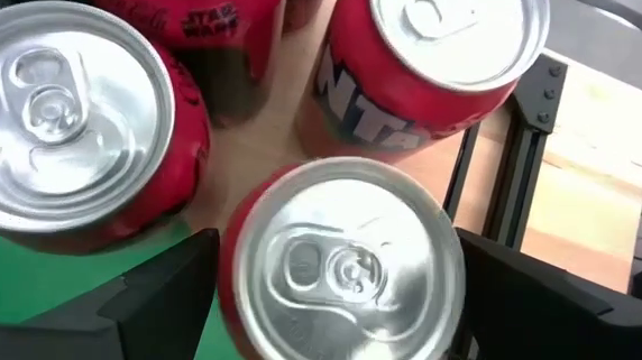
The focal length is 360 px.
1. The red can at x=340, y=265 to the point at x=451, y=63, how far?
about 2.4 in
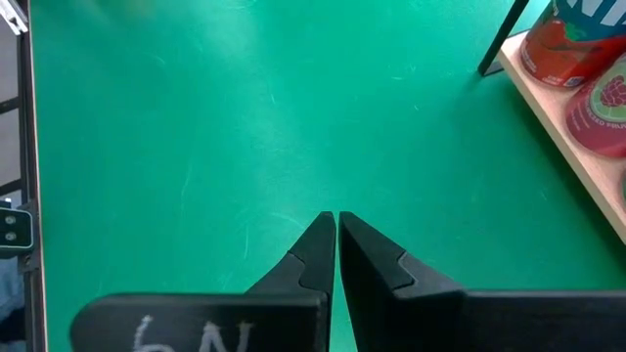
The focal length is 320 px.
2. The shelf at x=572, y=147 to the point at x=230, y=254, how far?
about 12.6 in
